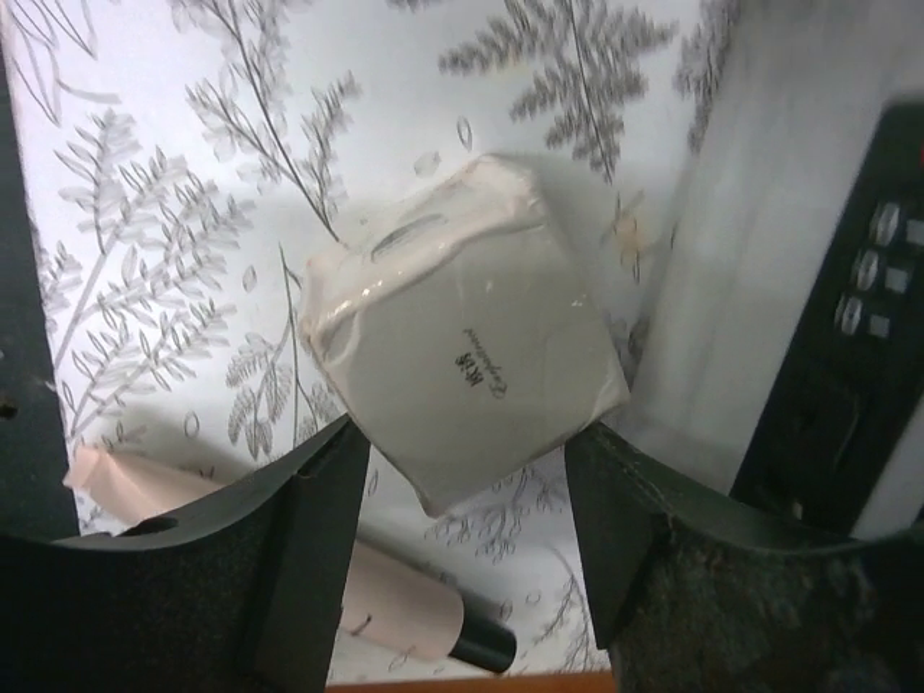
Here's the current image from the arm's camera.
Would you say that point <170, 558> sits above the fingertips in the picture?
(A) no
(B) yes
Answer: (A)
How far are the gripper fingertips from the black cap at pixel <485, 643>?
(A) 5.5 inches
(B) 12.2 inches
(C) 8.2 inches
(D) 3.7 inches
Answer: (D)
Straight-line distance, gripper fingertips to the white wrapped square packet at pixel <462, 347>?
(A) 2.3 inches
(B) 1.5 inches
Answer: (B)
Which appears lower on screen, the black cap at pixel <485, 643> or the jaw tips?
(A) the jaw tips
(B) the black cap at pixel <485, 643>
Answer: (B)
